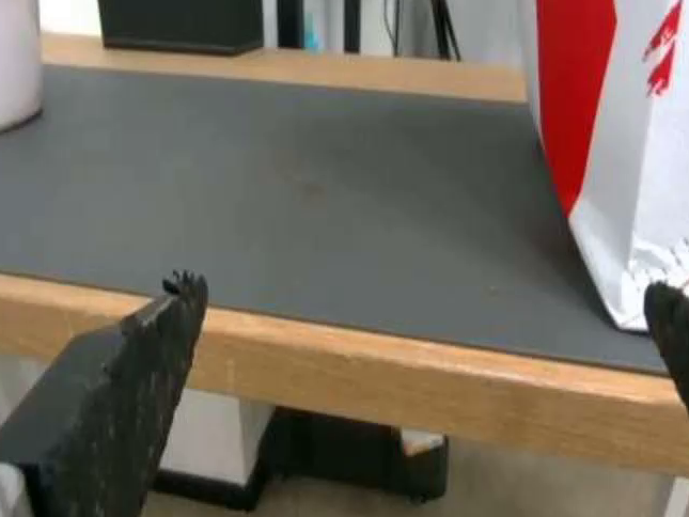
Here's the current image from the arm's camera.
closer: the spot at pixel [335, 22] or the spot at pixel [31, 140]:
The spot at pixel [31, 140].
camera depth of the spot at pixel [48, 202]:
33.7 cm.
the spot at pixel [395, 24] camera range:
195.6 cm.
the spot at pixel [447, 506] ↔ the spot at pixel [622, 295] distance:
109.4 cm.
